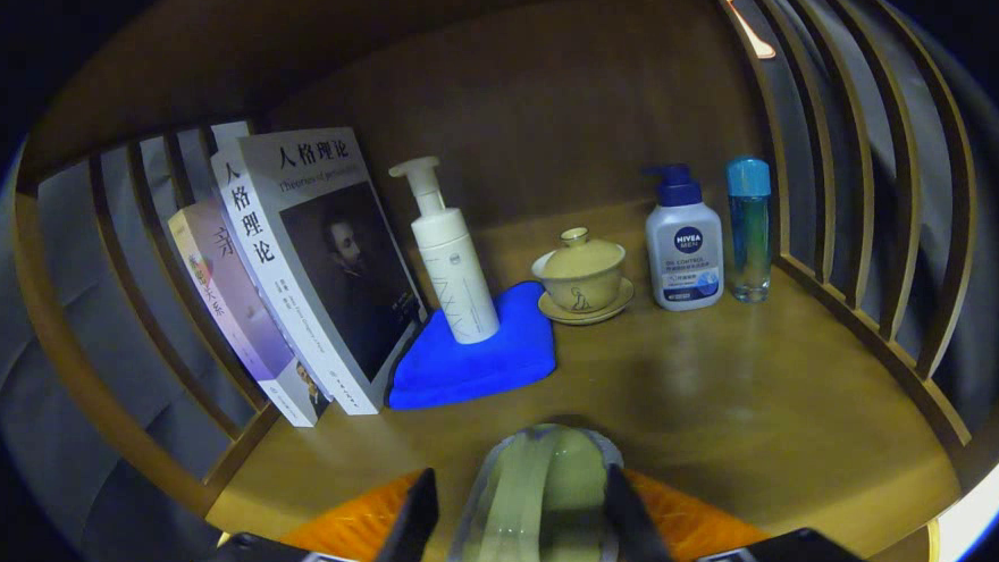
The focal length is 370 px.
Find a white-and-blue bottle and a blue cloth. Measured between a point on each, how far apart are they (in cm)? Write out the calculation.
White-and-blue bottle: pixel (685, 225), depth ≈ 25.8 cm
Blue cloth: pixel (448, 372), depth ≈ 27.6 cm
Gap across the image ≈ 22.3 cm
Depth gap = 27.6 - 25.8 = 1.8 cm
Distance = sqrt(gap across the image^2 + depth gap^2) = sqrt(22.3^2 + 1.8^2) = 22.4 cm
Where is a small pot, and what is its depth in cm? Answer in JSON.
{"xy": [579, 276], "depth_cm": 28.7}
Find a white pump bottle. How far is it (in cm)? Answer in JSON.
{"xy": [443, 238], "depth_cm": 27.5}
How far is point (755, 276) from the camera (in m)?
0.28
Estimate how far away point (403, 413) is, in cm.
27.7
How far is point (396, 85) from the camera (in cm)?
27.8
